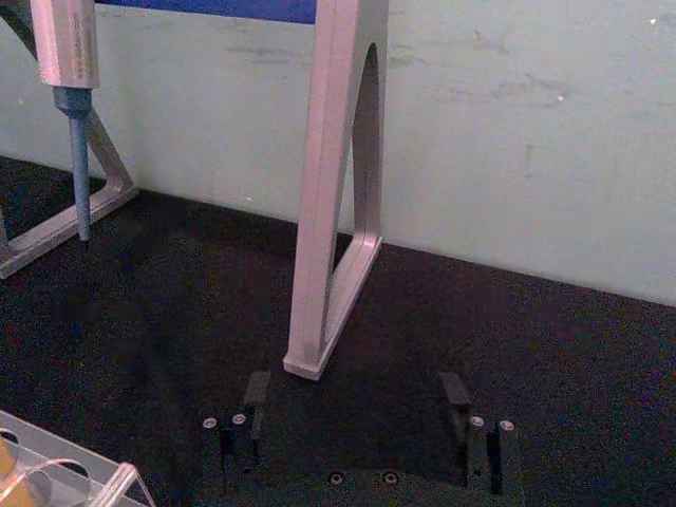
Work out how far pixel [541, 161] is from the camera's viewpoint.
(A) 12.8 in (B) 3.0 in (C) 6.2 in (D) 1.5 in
(A) 12.8 in
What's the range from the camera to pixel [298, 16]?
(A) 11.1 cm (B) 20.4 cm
(B) 20.4 cm
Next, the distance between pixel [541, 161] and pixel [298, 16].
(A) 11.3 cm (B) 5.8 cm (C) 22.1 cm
(C) 22.1 cm
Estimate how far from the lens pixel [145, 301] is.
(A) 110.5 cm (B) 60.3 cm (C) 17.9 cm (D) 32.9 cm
(D) 32.9 cm
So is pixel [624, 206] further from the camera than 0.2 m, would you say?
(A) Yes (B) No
(A) Yes
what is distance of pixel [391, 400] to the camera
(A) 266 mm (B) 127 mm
(A) 266 mm
